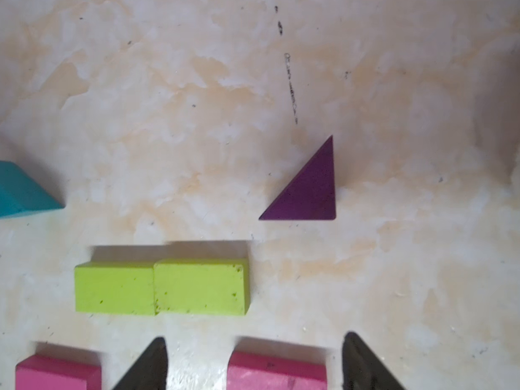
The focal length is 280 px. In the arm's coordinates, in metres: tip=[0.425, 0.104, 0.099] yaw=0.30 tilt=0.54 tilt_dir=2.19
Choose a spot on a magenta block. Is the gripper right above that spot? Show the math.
Magenta block: at (277, 389)
Where the gripper would land: (275, 288)
Offset right in the image ~ 0.002 m
Offset up in the image ~ -0.052 m
Image right, in the arm's axes = (cos(yaw), sin(yaw)) = (cos(0.30), sin(0.30)) = (0.955, 0.296)
Image up, in the arm's axes = (-sin(yaw), cos(yaw)) = (-0.296, 0.955)
Move = offset right * image right + offset up * image up = 0.002 * (0.955, 0.296) + (-0.052) * (-0.296, 0.955) = (0.017, -0.049) m
Goal = tip + move = (0.425, 0.104) + (0.017, -0.049) = (0.442, 0.055) m
Length of the move = sqrt(0.017**2 + (-0.049)**2) = 0.052 m
Lined up (within 0.02 m)? 0.052 >= 0.02, so no
